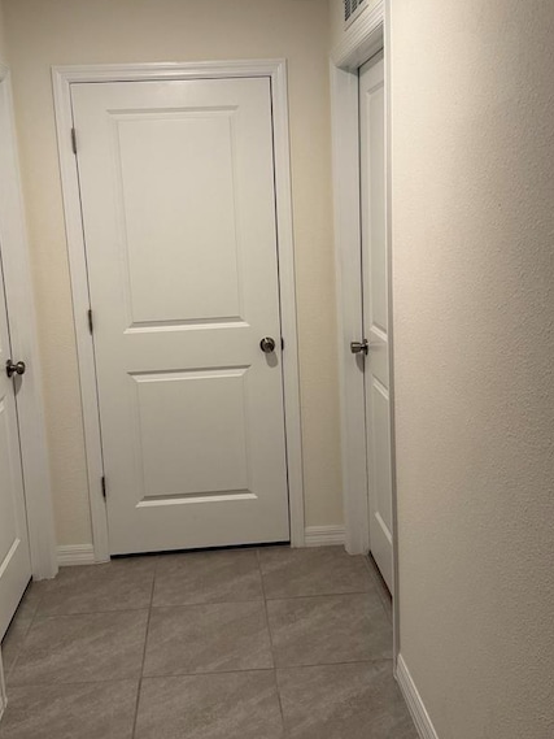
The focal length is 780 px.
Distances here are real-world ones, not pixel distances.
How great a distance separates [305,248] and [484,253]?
1735mm

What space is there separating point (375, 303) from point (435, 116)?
124cm

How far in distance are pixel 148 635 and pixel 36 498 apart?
799mm

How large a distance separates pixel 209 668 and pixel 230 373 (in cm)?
121

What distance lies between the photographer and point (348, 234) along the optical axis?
313 cm

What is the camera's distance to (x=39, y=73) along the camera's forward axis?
118 inches

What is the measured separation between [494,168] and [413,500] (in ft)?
3.53

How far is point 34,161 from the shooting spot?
10.1 ft

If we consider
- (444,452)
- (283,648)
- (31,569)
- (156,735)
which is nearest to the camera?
(444,452)

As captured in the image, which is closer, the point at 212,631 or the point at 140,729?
the point at 140,729

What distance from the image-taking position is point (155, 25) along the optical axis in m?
3.00

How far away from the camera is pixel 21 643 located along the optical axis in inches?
112

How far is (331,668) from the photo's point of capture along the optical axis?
262cm

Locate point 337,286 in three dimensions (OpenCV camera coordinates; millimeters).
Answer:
(253, -347, 3238)

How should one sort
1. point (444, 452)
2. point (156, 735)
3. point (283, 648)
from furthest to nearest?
point (283, 648) > point (156, 735) > point (444, 452)

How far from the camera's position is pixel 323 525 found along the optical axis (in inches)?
139

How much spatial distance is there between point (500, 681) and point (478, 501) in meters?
0.36

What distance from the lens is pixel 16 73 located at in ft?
9.80

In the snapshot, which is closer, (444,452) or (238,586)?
(444,452)

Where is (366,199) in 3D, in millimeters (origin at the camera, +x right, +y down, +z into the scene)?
(350, -668, 3043)

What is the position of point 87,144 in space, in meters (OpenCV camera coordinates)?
(-0.76, -0.91, 3.08)

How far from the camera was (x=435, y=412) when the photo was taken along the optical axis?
6.48ft
